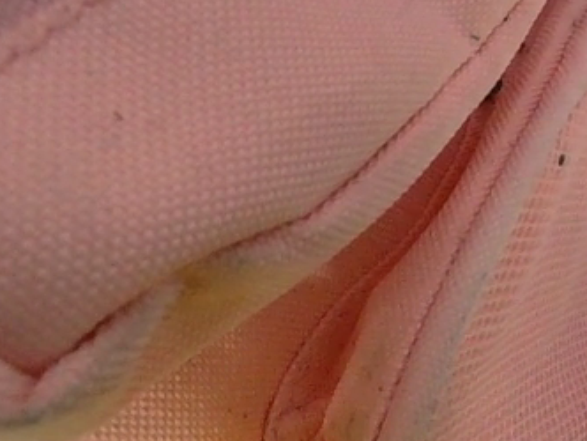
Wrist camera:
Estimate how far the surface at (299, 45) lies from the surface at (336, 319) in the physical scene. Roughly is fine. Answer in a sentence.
It's about 3 cm.
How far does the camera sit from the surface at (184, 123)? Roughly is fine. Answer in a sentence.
It's about 7 cm away.
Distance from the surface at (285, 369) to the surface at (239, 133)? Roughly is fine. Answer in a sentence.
I get 3 cm.
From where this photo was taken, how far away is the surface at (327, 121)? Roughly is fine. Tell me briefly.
8 cm or so.
